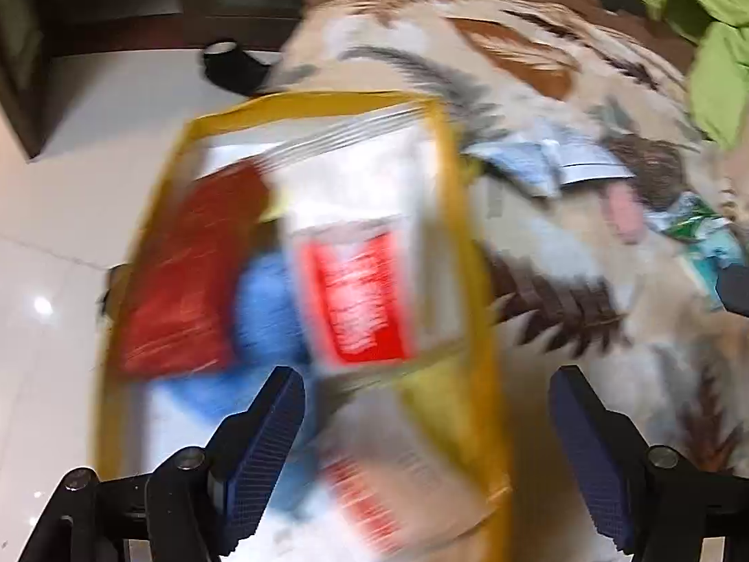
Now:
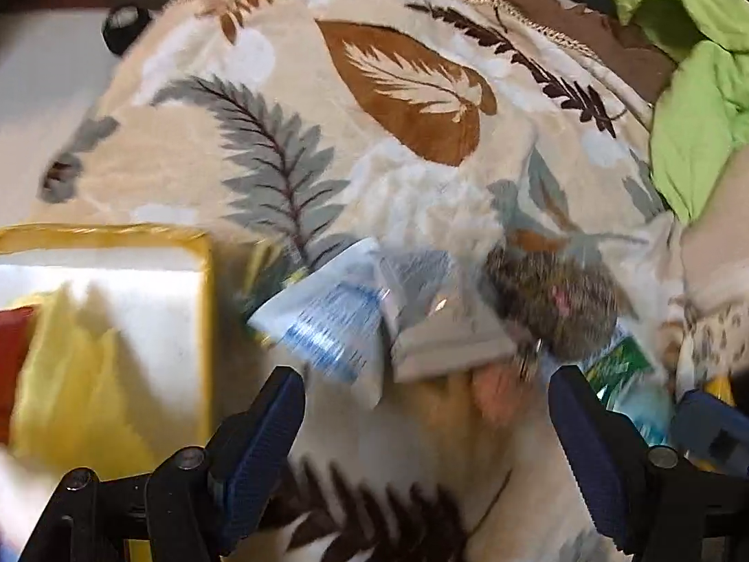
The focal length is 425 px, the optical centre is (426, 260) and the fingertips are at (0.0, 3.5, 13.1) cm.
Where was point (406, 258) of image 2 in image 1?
[555, 126]
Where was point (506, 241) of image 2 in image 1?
[606, 138]
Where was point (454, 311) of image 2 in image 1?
[593, 151]
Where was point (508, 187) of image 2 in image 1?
[600, 110]
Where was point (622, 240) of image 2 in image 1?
[680, 146]
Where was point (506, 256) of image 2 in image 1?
[611, 138]
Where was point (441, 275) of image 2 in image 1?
[577, 138]
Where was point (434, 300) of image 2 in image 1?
[578, 146]
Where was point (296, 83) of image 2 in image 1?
[446, 51]
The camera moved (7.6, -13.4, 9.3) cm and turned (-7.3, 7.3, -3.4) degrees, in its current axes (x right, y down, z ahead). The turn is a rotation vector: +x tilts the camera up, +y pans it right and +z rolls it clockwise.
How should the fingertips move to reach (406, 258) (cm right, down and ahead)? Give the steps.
Match in image 1: (555, 126)
Lens distortion: too large to triangulate
Depth by eye ≈ 20.0 cm
Right of the camera = (x - centre x) × depth / focal length = (406 - 426) × 20.0 / 425 = -0.9 cm
Down from the camera = (y - centre y) × depth / focal length = (258 - 260) × 20.0 / 425 = -0.1 cm
Offset = (right, down, depth) - fingertips = (-0.9, -0.1, 20.0) - (0.0, 3.5, 13.1) = (-0.9, -3.6, 6.9) cm
Would the fingertips close on that exact spot? no
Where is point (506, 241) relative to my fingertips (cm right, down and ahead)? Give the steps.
Match in image 1: (606, 138)
Lens distortion: too large to triangulate
Depth by eye ≈ 25.6 cm
Right of the camera = (x - centre x) × depth / focal length = (506 - 426) × 25.6 / 425 = 4.8 cm
Down from the camera = (y - centre y) × depth / focal length = (241 - 260) × 25.6 / 425 = -1.1 cm
Offset = (right, down, depth) - fingertips = (4.8, -1.1, 25.6) - (0.0, 3.5, 13.1) = (4.8, -4.6, 12.5) cm
Would the fingertips close on that exact spot? no
